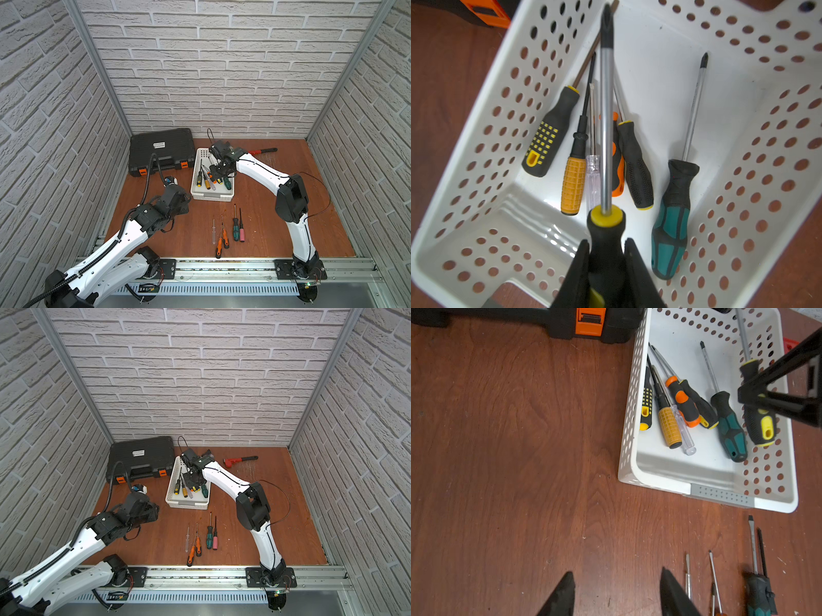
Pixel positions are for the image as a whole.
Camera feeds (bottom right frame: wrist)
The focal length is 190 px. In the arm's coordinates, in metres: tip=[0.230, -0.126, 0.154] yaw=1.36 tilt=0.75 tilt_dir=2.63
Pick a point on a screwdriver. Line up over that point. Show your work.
Screwdriver: at (759, 425)
Where the gripper would land: (584, 542)
Offset right in the picture ≈ 0.197 m
Offset up in the picture ≈ 0.127 m
Picture right, in the arm's axes = (cos(yaw), sin(yaw)) = (cos(1.36), sin(1.36)) = (0.209, 0.978)
Picture up, in the arm's axes = (-sin(yaw), cos(yaw)) = (-0.978, 0.209)
Move = offset right × picture right + offset up × picture up = 0.197 × (0.209, 0.978) + 0.127 × (-0.978, 0.209) = (-0.083, 0.219) m
New position = tip + move = (0.230, -0.126) + (-0.083, 0.219) = (0.147, 0.093) m
Distance to move = √((-0.083)² + 0.219²) = 0.234 m
Lined up before moving (within 0.02 m)? 0.234 ≥ 0.02, so no
